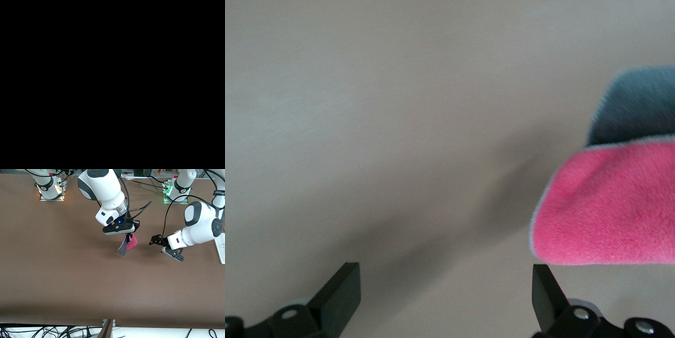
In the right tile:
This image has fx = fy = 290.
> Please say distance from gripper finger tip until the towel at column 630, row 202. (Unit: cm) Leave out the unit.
14.4
